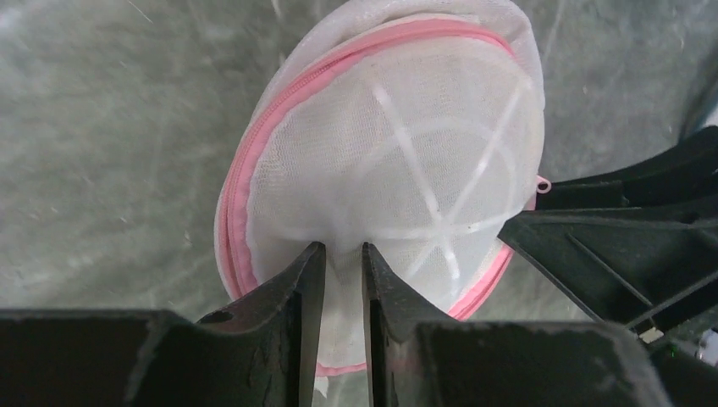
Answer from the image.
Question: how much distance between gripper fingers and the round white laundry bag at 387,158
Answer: 4.1 cm

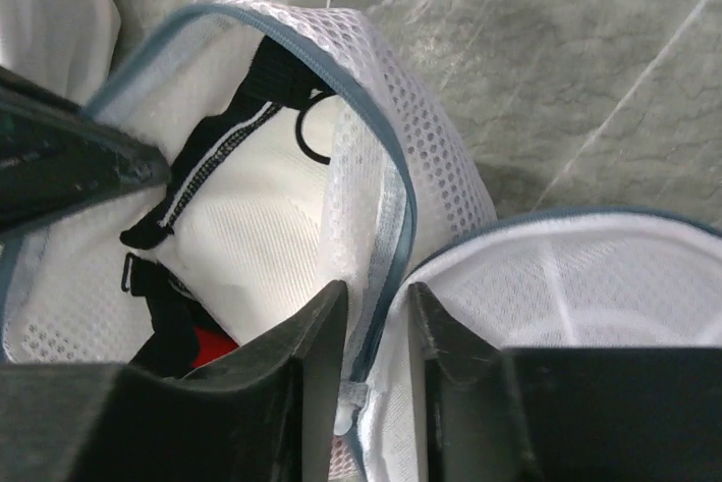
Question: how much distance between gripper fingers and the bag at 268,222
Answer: 6.1 cm

